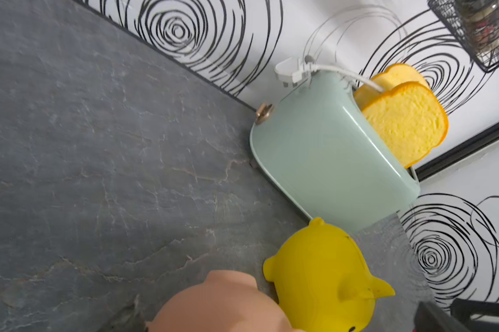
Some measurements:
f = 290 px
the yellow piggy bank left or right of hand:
Right
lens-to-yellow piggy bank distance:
11.0 inches
